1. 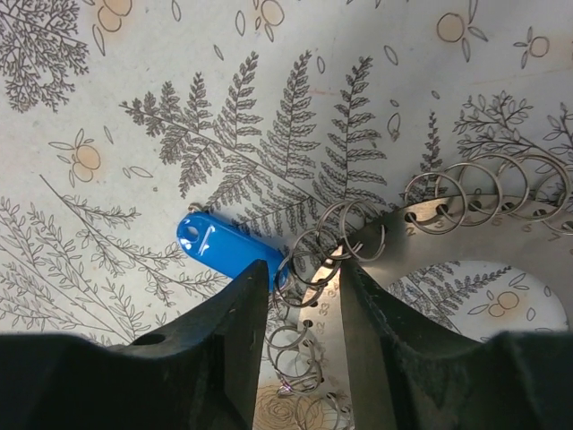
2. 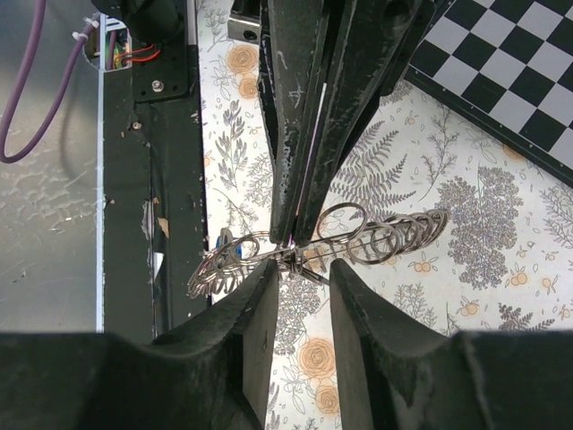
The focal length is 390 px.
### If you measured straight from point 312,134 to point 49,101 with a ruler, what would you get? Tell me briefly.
roughly 50.5cm

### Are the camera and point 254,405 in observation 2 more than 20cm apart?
no

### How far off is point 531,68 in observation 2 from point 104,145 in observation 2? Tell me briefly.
About 49.5cm apart.

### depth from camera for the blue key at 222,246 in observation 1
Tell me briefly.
Roughly 15.7cm.

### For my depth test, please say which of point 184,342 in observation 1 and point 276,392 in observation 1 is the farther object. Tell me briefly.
Probably point 276,392 in observation 1.

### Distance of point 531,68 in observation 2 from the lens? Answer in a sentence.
The camera is 40.1cm from point 531,68 in observation 2.

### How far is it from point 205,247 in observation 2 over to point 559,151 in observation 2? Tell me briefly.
Just about 38.5cm.

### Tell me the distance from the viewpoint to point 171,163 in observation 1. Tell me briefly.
About 15.2cm.

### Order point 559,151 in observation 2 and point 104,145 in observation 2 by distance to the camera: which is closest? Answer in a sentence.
Point 559,151 in observation 2 is nearer the lens.

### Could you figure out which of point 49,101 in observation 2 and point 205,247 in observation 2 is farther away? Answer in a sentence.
Point 49,101 in observation 2 is more distant.

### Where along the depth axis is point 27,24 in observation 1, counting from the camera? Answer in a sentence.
Its depth is about 13.9cm.

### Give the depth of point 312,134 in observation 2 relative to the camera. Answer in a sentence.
Point 312,134 in observation 2 sits about 12.5cm away.

